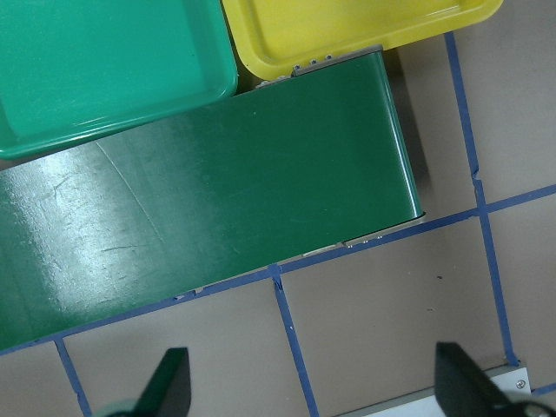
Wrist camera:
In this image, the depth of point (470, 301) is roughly 46 cm.
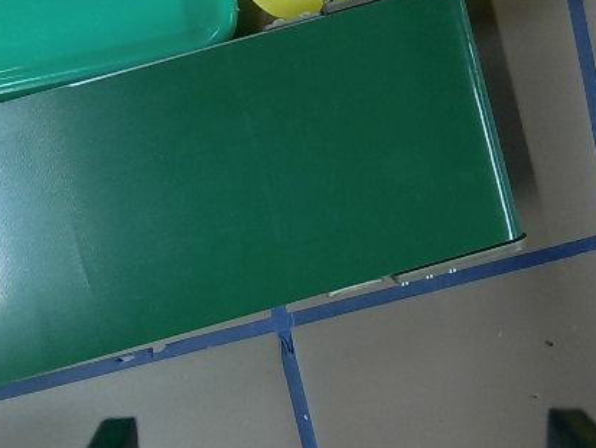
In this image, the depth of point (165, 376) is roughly 46 cm.
